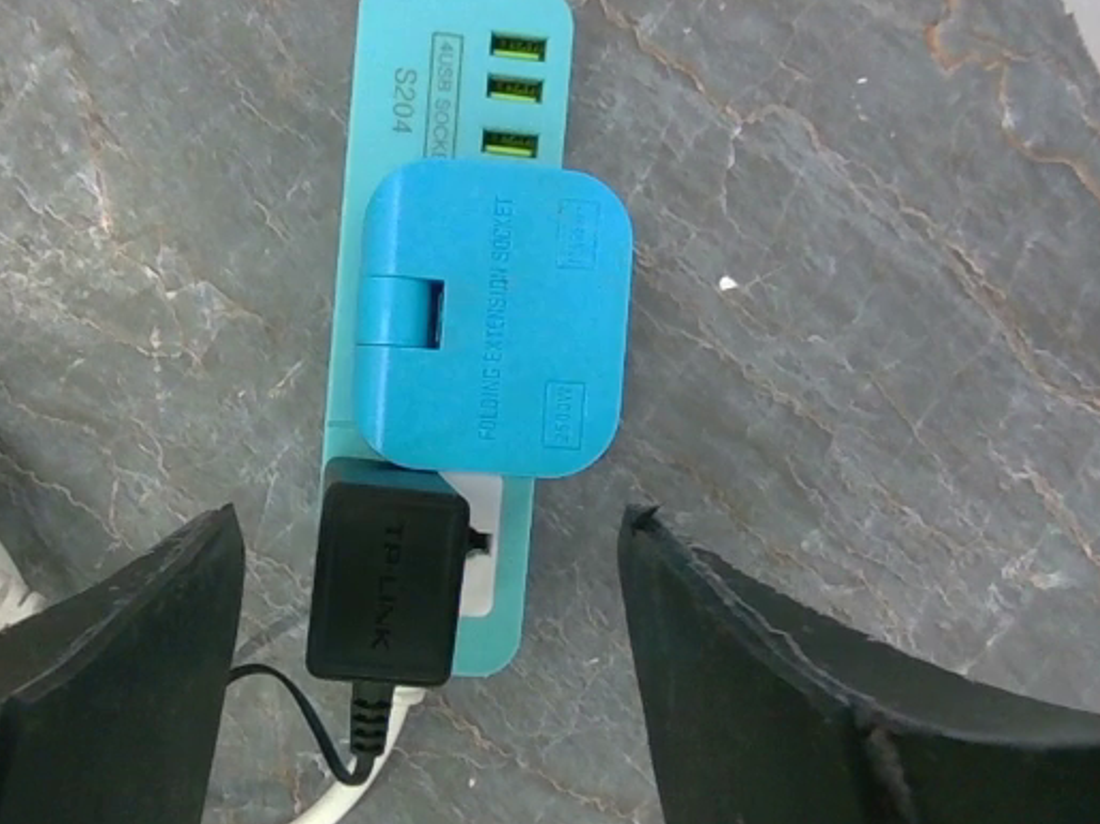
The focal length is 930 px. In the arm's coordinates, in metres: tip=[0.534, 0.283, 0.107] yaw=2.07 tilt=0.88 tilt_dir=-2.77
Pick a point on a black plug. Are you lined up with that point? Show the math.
Black plug: at (394, 571)
Where the gripper would land if lowered vertically: (422, 519)
Gap right in the picture ≈ -0.005 m
Gap up in the picture ≈ -0.009 m
Picture right, in the arm's axes = (cos(yaw), sin(yaw)) = (cos(2.07), sin(2.07)) = (-0.479, 0.878)
Picture up, in the arm's axes = (-sin(yaw), cos(yaw)) = (-0.878, -0.479)
Move = gap right × picture right + gap up × picture up = -0.005 × (-0.479, 0.878) + (-0.009) × (-0.878, -0.479) = (0.010, 0.000) m
Target = tip + move = (0.534, 0.283) + (0.010, 0.000) = (0.544, 0.283) m
Length of the move = √(0.010² + 0.000²) = 0.010 m
Lined up (within 0.02 m)? 0.010 < 0.02, so yes
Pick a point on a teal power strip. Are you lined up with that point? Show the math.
Teal power strip: at (462, 37)
Where the gripper would land if lowered vertically: (422, 519)
Gap right in the picture ≈ 0.016 m
Gap up in the picture ≈ 0.102 m
Picture right, in the arm's axes = (cos(yaw), sin(yaw)) = (cos(2.07), sin(2.07)) = (-0.479, 0.878)
Picture up, in the arm's axes = (-sin(yaw), cos(yaw)) = (-0.878, -0.479)
Move = gap right × picture right + gap up × picture up = 0.016 × (-0.479, 0.878) + 0.102 × (-0.878, -0.479) = (-0.097, -0.035) m
Target = tip + move = (0.534, 0.283) + (-0.097, -0.035) = (0.437, 0.248) m
Length of the move = √((-0.097)² + (-0.035)²) = 0.103 m
Lined up (within 0.02 m)? 0.103 ≥ 0.02, so no
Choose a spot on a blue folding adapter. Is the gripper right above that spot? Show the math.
Blue folding adapter: at (490, 325)
Where the gripper would land if lowered vertically: (422, 519)
Gap right in the picture ≈ 0.018 m
Gap up in the picture ≈ 0.037 m
Picture right, in the arm's axes = (cos(yaw), sin(yaw)) = (cos(2.07), sin(2.07)) = (-0.479, 0.878)
Picture up, in the arm's axes = (-sin(yaw), cos(yaw)) = (-0.878, -0.479)
Move = gap right × picture right + gap up × picture up = 0.018 × (-0.479, 0.878) + 0.037 × (-0.878, -0.479) = (-0.041, -0.002) m
Target = tip + move = (0.534, 0.283) + (-0.041, -0.002) = (0.493, 0.281) m
Length of the move = √((-0.041)² + (-0.002)²) = 0.041 m
Lined up (within 0.02 m)? 0.041 ≥ 0.02, so no
